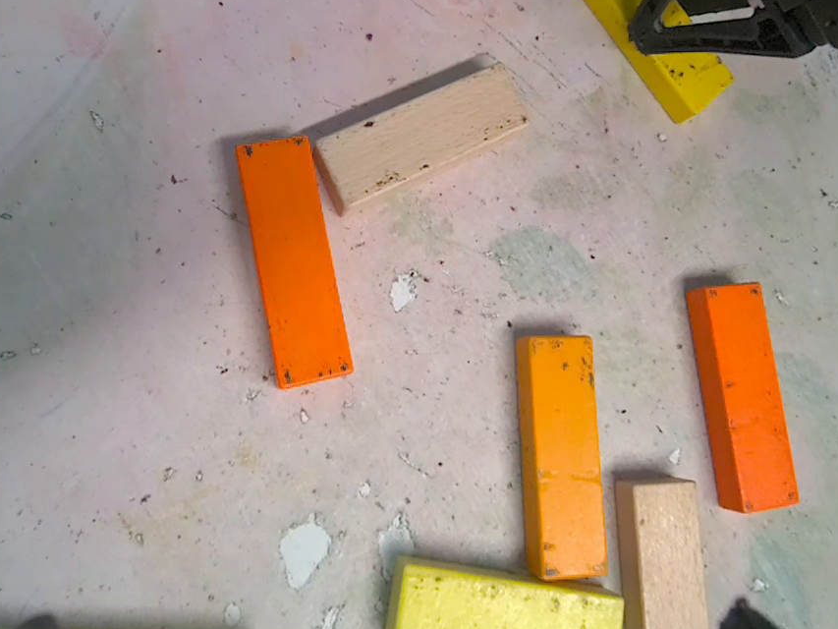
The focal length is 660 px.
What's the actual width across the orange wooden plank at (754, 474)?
3.3 centimeters.
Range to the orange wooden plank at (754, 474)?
27.5 centimeters.
